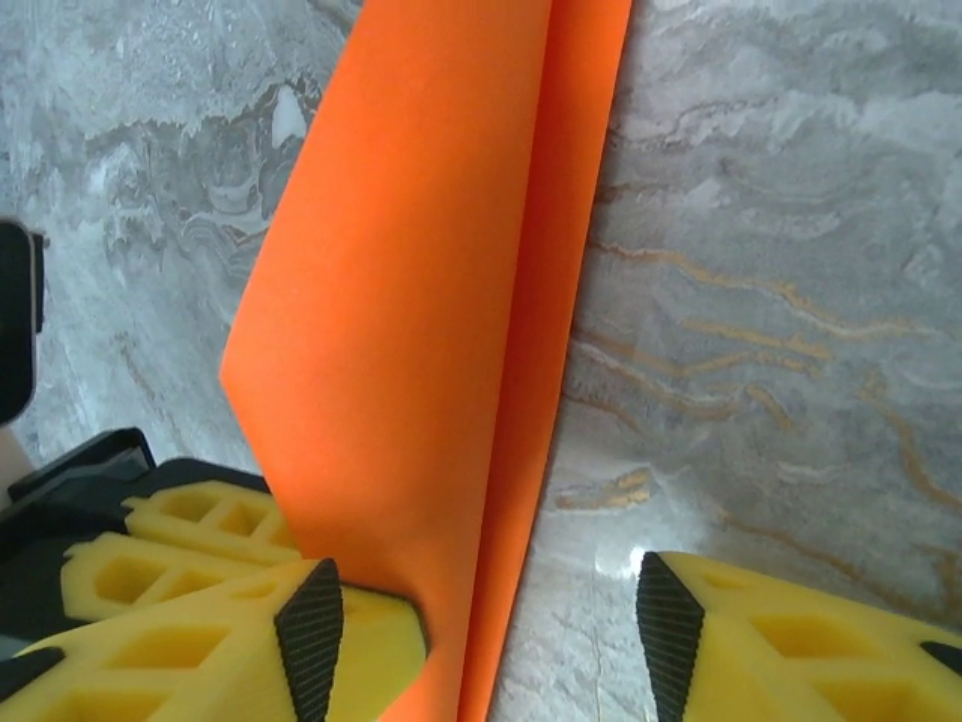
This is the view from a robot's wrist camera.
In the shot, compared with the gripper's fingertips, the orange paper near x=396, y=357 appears higher.
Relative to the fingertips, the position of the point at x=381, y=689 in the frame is lower.
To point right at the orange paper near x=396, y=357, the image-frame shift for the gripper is up.
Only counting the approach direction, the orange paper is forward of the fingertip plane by 0.7 in.
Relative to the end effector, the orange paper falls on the left.
